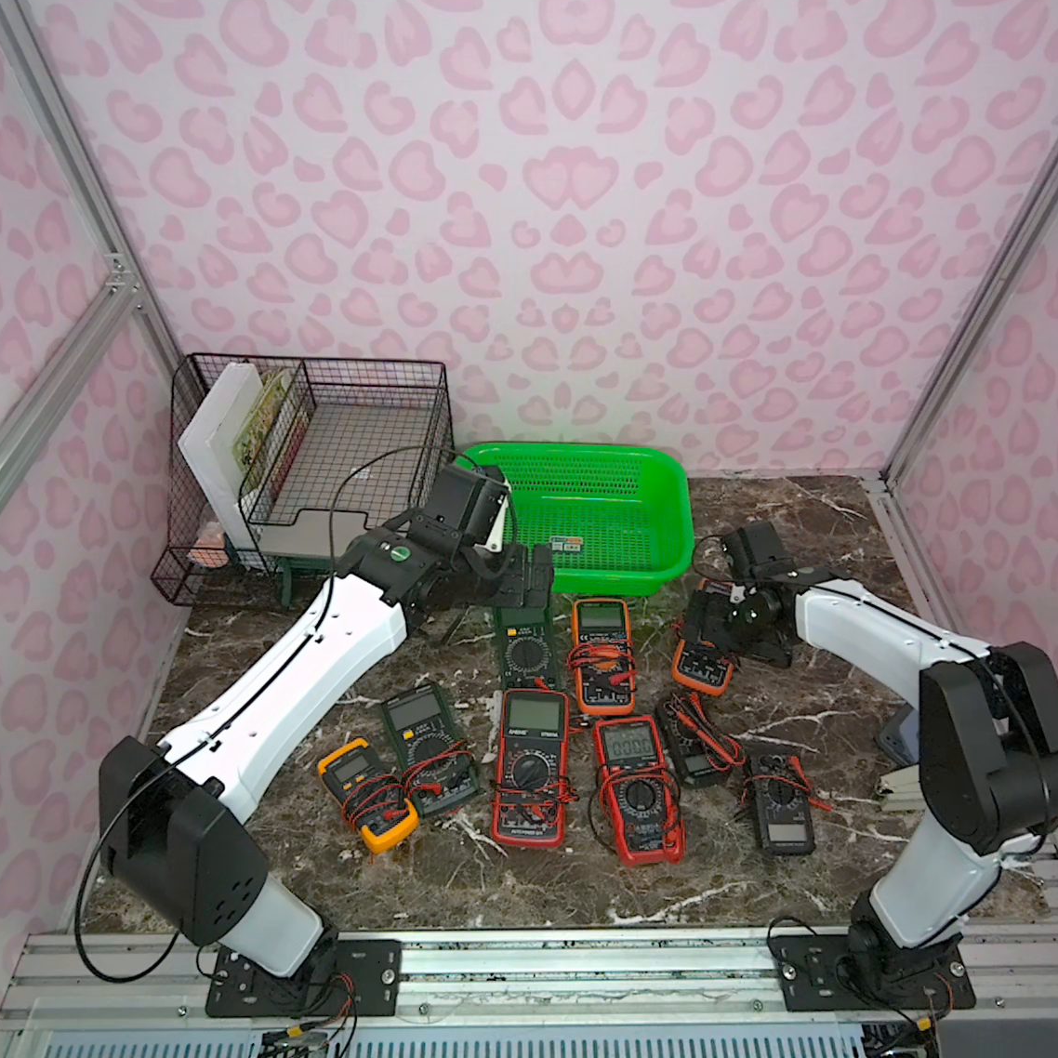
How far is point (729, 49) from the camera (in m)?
0.789
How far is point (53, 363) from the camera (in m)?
0.812
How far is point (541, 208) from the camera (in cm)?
92.0
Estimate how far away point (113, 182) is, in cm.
87.9
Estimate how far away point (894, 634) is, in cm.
57.6
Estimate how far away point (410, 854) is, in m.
0.837
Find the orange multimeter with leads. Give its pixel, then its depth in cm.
(606, 681), 93.5 cm
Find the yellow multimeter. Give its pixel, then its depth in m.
(371, 800), 0.826 m
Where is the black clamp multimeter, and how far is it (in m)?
(779, 780), 0.839 m
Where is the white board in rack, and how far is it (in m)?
(208, 441), 0.906 m
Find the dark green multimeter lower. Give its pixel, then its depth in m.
(431, 737), 0.893 m
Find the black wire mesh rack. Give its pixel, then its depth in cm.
(277, 456), 98.4 cm
